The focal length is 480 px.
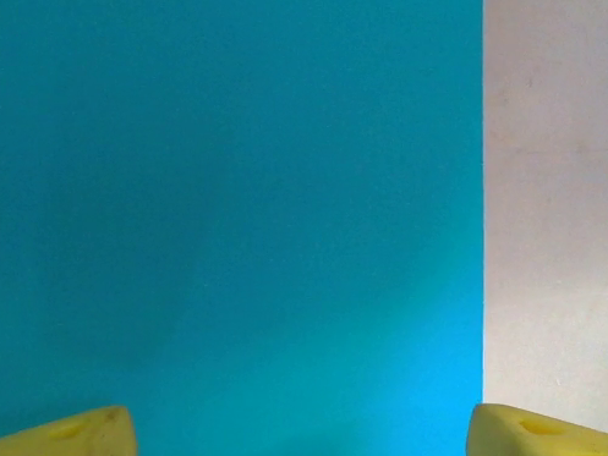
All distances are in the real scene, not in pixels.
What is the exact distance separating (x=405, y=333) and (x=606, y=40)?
0.366 feet

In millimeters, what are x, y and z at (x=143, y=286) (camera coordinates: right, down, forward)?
(-32, 12, 95)

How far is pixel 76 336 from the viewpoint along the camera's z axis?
9.1 centimetres

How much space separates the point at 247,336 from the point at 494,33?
0.335ft

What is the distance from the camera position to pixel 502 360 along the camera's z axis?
0.493 feet

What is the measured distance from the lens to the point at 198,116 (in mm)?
97

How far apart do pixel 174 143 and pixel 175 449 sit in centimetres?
6.6

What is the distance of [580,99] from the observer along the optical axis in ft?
0.497

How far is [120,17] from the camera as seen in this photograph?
0.289ft

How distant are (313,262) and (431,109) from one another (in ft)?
0.163

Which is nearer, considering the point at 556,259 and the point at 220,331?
the point at 220,331

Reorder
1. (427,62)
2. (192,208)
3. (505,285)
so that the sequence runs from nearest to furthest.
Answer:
(192,208)
(427,62)
(505,285)

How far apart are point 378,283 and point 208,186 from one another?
5.1cm

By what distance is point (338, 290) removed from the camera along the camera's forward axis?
0.386ft

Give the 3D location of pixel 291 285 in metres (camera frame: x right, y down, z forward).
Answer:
(-0.003, 0.013, 0.112)

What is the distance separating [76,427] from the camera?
80 millimetres

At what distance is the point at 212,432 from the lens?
10.6cm

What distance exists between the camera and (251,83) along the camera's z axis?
3.99 inches

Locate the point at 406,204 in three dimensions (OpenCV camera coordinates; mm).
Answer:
(26, -6, 125)

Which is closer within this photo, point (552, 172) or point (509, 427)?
point (509, 427)

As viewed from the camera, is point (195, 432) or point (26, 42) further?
point (195, 432)

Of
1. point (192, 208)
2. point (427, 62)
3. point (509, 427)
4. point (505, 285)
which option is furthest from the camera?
point (505, 285)

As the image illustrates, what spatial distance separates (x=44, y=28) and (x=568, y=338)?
17.4 centimetres
